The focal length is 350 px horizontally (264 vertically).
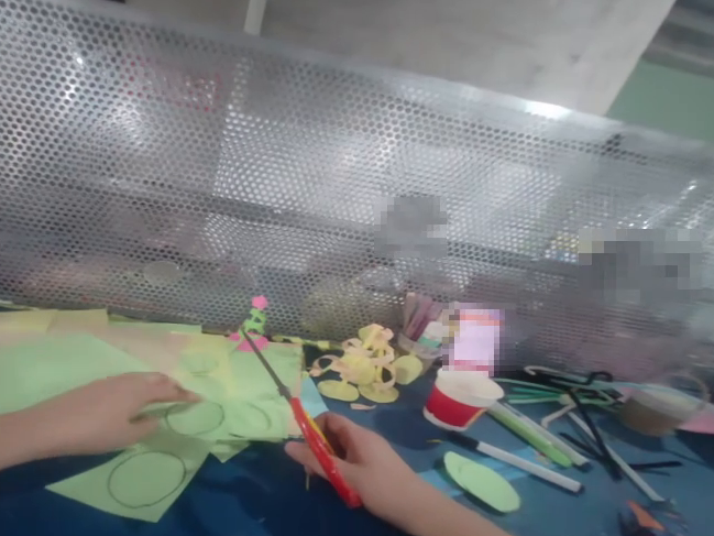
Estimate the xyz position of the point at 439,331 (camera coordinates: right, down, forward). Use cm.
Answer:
(11.6, 12.5, 53.0)

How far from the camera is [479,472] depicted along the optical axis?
34.1 centimetres

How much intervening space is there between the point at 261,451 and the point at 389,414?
17.7cm

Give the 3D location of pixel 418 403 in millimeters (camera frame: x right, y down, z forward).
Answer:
(80, 235, 458)

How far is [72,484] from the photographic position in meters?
0.192

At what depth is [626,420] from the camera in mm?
572

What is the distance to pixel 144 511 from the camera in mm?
190

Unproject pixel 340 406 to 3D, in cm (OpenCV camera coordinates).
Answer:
(-1.9, 21.9, 39.7)

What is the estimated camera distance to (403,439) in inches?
14.41

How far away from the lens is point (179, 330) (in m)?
0.464

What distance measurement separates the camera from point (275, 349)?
48.1cm

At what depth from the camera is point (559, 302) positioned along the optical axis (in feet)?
3.834

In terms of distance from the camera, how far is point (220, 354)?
430 mm

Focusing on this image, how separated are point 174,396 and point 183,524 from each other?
0.397 ft
